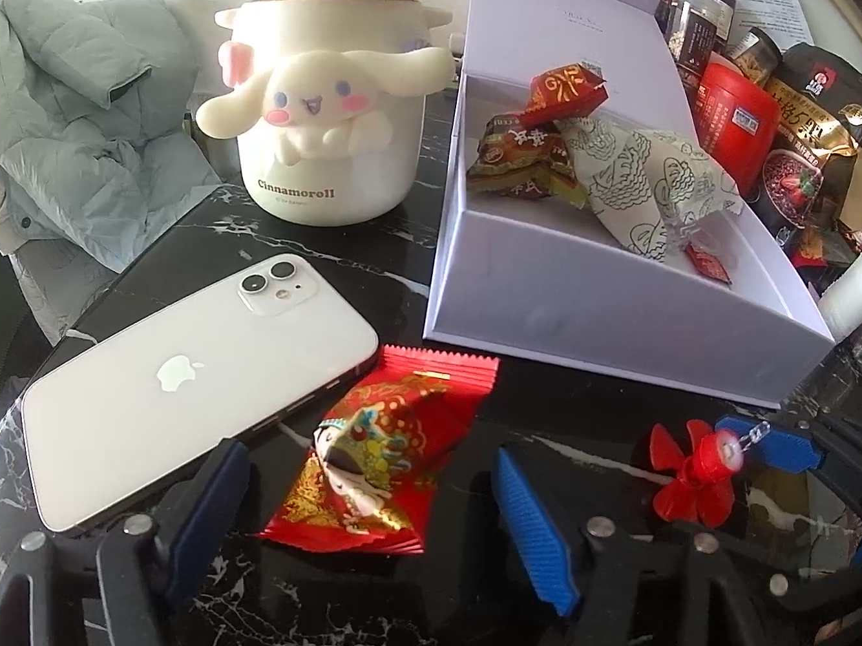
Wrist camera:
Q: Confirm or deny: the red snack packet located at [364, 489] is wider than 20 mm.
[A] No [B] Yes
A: [B]
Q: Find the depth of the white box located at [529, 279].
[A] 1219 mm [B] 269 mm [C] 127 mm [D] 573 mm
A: [C]
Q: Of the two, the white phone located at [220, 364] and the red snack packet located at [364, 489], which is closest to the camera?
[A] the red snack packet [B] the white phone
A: [A]
